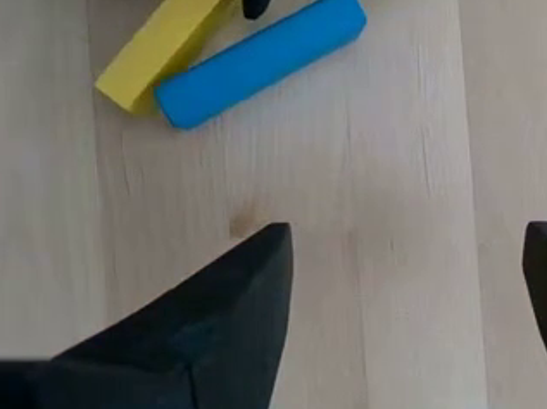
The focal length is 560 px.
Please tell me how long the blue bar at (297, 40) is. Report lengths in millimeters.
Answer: Maybe 75 mm.
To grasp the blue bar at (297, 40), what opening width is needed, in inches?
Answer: 0.7 in, roughly.
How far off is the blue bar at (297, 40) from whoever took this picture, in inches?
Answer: Maybe 7.5 in.
